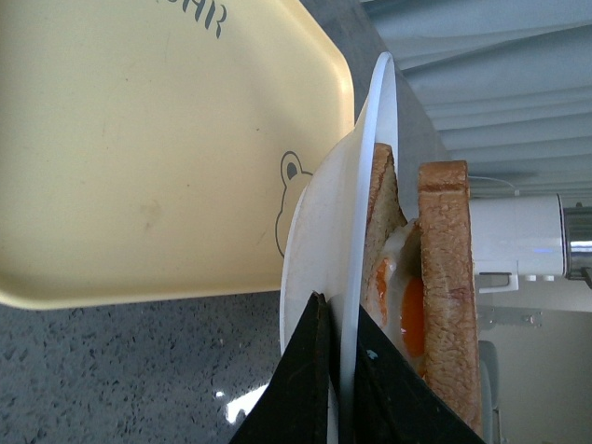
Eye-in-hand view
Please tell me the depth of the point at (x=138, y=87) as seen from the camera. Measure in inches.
About 6.7 in from the camera.
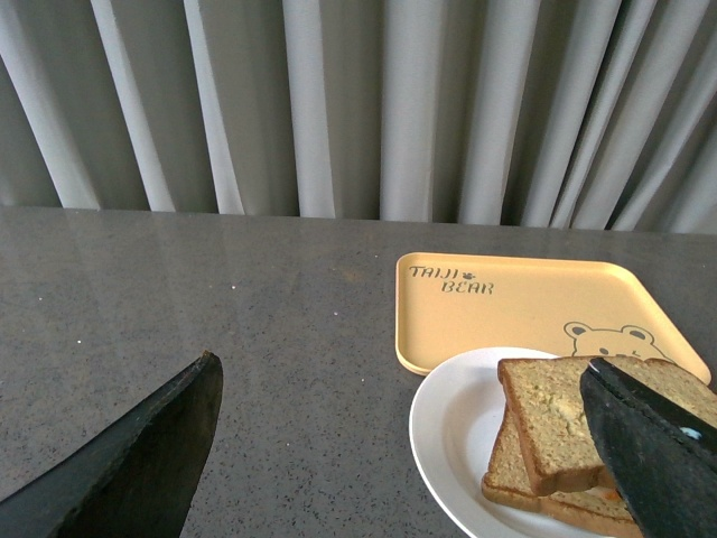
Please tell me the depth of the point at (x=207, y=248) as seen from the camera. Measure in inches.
About 25.7 in from the camera.
